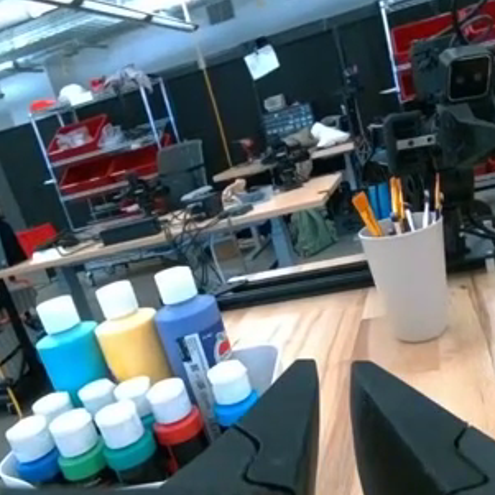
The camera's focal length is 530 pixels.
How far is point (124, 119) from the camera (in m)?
4.916
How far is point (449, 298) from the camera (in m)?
0.651
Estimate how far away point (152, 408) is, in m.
0.369
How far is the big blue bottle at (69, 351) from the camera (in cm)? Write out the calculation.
Actual span ≈ 4.4 cm
Endpoints: (41, 359), (98, 343)
Span in the image = sqrt((98 - 41)^2 + (359 - 343)^2) = 59 px
Depth = focal length * actual span / span in the image = 530 * 4.4 / 59 = 39.5 cm
